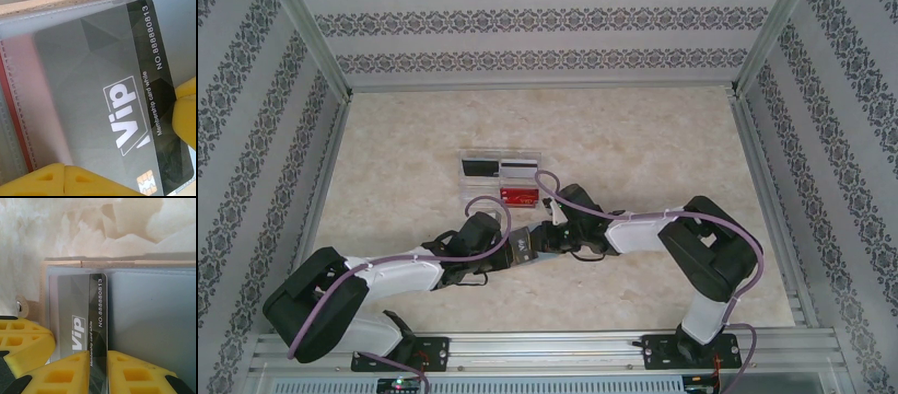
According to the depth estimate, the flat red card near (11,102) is 3.3 inches from the camera.
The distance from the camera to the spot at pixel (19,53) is 3.3 inches.
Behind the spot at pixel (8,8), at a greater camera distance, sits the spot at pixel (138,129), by 0.9 inches.
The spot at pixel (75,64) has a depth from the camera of 3.7 inches.
